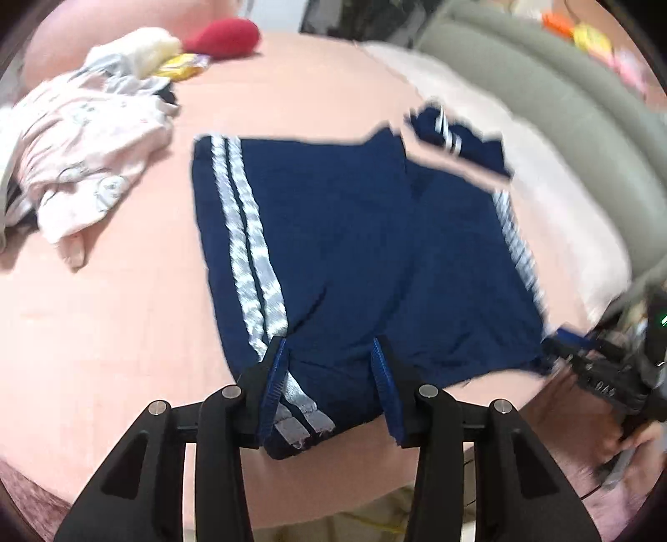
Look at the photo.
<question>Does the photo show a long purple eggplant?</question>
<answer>No.</answer>
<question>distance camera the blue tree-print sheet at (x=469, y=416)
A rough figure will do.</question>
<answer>The camera can't see the blue tree-print sheet from here.</answer>
<question>Can you tell if the spot at pixel (x=145, y=292) is more than 310 mm away from the camera?</question>
<answer>No.</answer>
<question>Point to a pink bed sheet.</question>
<answer>(x=124, y=333)</answer>
